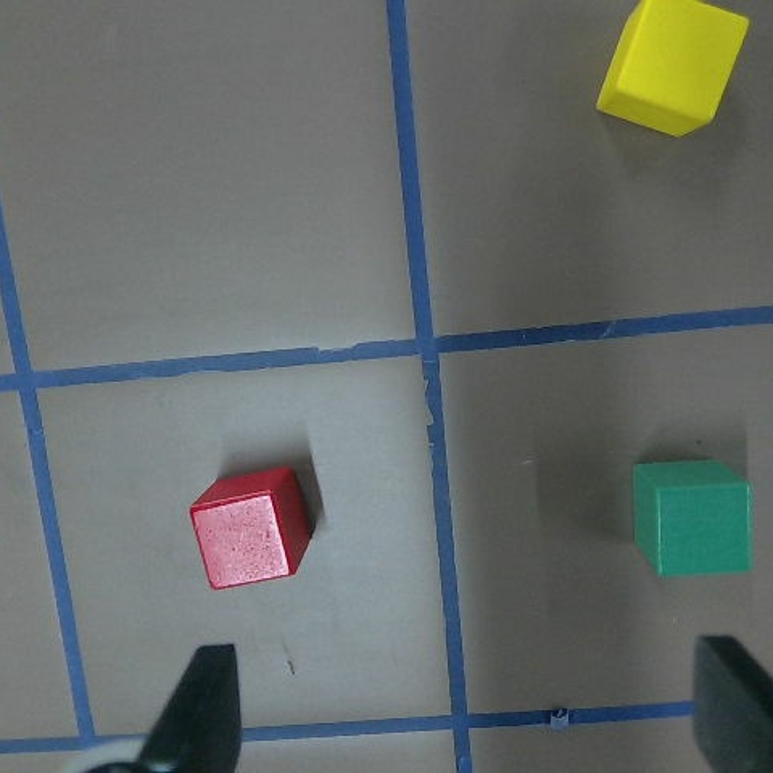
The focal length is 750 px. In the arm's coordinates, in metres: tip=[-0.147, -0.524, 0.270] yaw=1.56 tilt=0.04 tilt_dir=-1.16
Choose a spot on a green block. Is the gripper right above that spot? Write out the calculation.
Green block: at (693, 506)
Spot straight below the gripper: (444, 425)
Gap right in the picture ≈ 0.127 m
Gap up in the picture ≈ -0.037 m
Picture right, in the arm's axes = (cos(yaw), sin(yaw)) = (cos(1.56), sin(1.56)) = (0.011, 1.000)
Picture up, in the arm's axes = (-sin(yaw), cos(yaw)) = (-1.000, 0.011)
Move = gap right × picture right + gap up × picture up = 0.127 × (0.011, 1.000) + (-0.037) × (-1.000, 0.011) = (0.038, 0.127) m
Goal = tip + move = (-0.147, -0.524) + (0.038, 0.127) = (-0.109, -0.397) m
Length of the move = √(0.038² + 0.127²) = 0.133 m
Lined up (within 0.02 m)? 0.133 ≥ 0.02, so no
